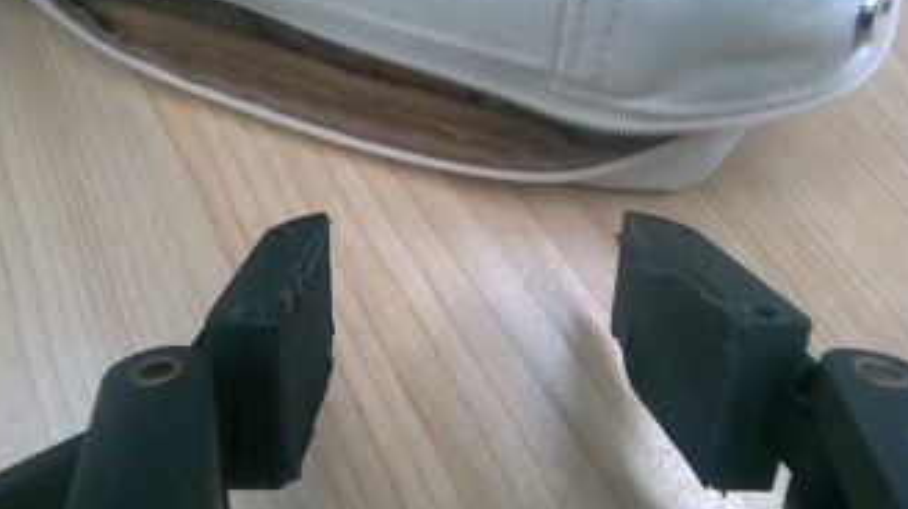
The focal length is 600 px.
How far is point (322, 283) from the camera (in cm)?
9.1
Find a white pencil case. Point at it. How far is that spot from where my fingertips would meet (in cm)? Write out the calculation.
Where the fingertips would meet: pixel (469, 269), depth ≈ 11.2 cm
White pencil case: pixel (516, 37), depth ≈ 10.6 cm
Ahead = object depth − fingertip depth = 10.6 − 11.2 = -0.6 cm
Right of the fingertips ≈ 0.8 cm
Down from the fingertips ≈ -4.2 cm
Distance = √(ahead² + right² + down²) = √((-0.6)² + 0.8² + (-4.2)²) = 4.3 cm
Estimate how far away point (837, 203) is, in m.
0.130
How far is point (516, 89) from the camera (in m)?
0.113
